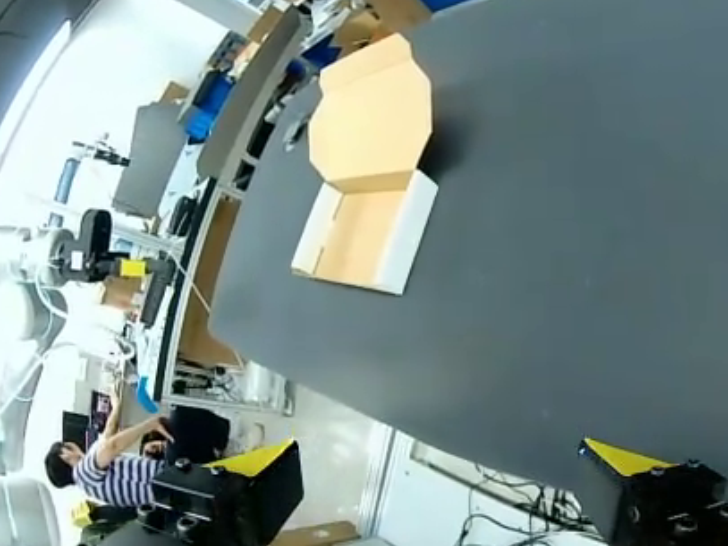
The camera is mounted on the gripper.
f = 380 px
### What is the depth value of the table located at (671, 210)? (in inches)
9.1 in

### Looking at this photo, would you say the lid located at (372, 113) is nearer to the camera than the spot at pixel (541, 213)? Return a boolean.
False

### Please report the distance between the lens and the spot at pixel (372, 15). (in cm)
194.1 cm

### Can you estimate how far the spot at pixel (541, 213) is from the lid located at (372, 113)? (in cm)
24.9 cm

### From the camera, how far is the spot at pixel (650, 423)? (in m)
0.198 m

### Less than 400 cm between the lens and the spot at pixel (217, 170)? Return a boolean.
True

